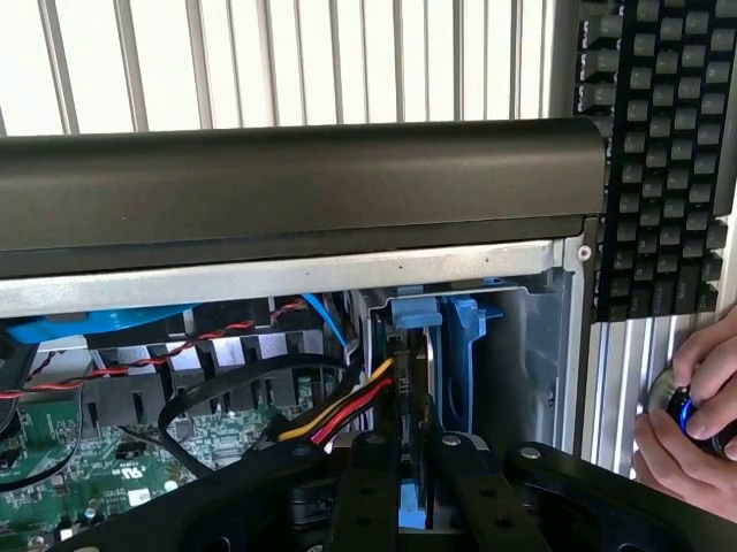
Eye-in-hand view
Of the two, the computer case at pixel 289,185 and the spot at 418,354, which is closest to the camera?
The computer case at pixel 289,185.
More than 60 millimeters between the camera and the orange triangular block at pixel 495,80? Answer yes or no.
No orange triangular block in view.
